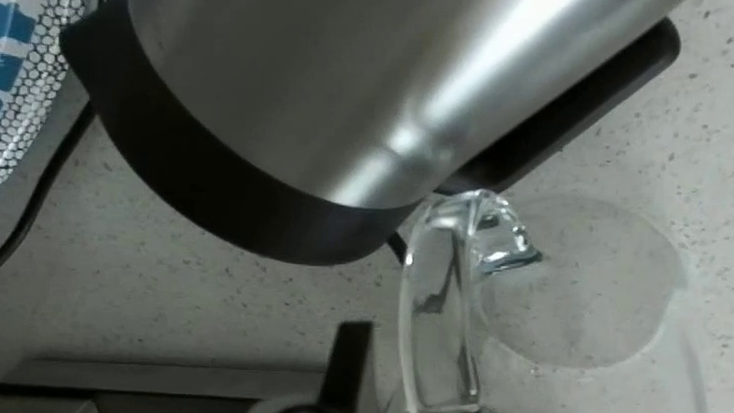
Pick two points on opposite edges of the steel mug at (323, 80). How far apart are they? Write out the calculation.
True size ≈ 20.5 cm
Edges: (80, 80), (650, 80)
Apparent size = 650 - 80 = 570 px
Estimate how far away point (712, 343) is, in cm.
35.5
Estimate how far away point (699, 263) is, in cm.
33.8
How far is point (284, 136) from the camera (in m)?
0.22
